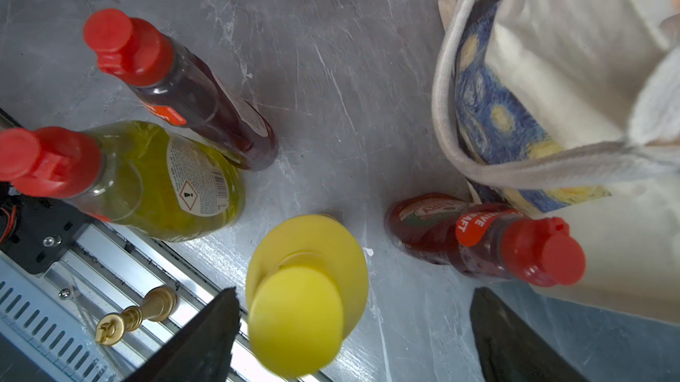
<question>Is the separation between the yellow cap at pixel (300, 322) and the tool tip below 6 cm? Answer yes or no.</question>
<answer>Yes</answer>
